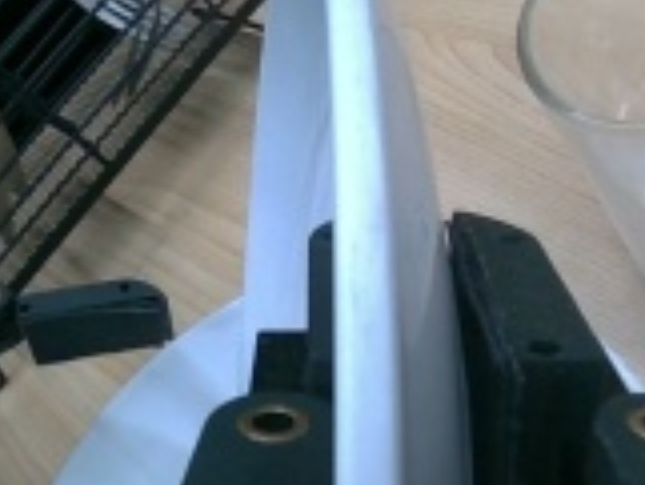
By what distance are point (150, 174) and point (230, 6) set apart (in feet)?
0.297

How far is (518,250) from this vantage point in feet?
0.316

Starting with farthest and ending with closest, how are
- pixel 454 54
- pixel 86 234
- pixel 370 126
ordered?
1. pixel 86 234
2. pixel 454 54
3. pixel 370 126

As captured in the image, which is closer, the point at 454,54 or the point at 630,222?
the point at 630,222

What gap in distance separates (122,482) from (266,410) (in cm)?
21.7

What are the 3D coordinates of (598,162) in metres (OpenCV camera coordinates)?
(0.058, -0.017, 0.182)

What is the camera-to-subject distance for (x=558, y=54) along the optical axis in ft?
0.648

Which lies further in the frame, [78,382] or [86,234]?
[86,234]

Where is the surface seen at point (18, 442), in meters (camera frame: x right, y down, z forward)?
(-0.116, 0.076, 0.335)

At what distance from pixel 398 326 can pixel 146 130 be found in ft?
0.980

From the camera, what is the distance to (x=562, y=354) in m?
0.076

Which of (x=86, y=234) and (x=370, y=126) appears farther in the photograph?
(x=86, y=234)

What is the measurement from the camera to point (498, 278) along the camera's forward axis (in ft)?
0.295

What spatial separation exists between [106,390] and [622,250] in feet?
0.624

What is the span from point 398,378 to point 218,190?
0.295 m

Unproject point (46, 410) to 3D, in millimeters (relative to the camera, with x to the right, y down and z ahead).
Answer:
(-105, 64, 335)

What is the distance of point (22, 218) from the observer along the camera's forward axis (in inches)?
15.17

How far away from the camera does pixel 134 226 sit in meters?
0.373

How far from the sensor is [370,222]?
7.3 cm

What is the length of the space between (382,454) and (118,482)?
0.229m

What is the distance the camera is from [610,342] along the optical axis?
0.232 m

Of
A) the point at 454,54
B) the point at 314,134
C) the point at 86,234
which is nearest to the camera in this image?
the point at 314,134

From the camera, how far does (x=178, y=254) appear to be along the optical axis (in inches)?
13.69
